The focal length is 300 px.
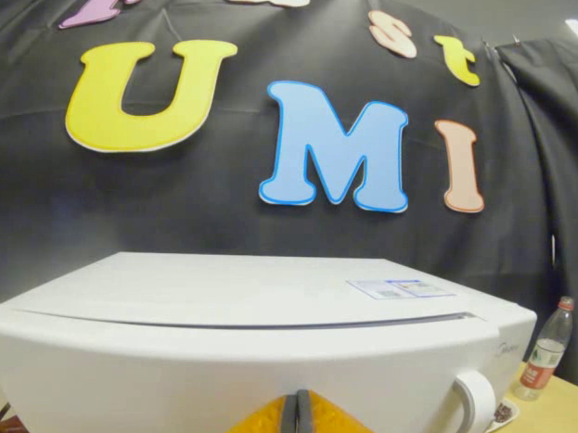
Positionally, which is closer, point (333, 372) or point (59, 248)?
point (333, 372)

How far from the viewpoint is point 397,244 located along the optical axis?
66.2 cm

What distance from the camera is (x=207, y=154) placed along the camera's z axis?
0.54m

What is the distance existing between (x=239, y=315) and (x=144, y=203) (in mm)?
422

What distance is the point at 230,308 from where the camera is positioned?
0.18 meters

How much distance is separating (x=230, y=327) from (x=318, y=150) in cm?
52.8

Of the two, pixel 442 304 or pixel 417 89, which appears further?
pixel 417 89

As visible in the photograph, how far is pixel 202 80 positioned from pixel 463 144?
73.7 cm

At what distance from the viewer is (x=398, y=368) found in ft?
0.43

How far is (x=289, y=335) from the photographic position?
13.9cm

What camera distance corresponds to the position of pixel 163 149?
511 mm

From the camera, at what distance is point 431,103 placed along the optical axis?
0.75m

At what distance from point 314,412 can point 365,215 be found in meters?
0.57

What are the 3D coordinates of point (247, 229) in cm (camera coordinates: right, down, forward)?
(-8.0, 2.7, 56.3)

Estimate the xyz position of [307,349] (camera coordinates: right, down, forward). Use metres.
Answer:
(0.009, 0.071, 0.127)

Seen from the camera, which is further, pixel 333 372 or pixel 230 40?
pixel 230 40

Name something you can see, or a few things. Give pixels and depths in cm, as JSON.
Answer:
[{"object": "white microwave", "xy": [252, 302], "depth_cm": 19.1}, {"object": "handle", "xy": [475, 409], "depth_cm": 11.1}]

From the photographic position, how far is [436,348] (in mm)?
137
